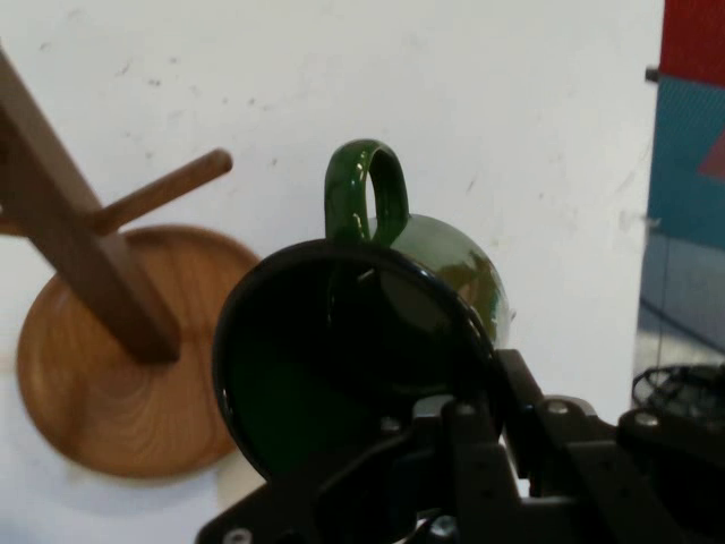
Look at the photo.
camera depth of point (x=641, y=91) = 48.0 centimetres
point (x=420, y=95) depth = 48.2 centimetres
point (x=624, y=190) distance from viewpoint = 44.1 centimetres
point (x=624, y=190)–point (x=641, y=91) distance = 8.8 centimetres
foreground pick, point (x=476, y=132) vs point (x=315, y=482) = point (x=315, y=482)
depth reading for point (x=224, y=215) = 43.8 centimetres
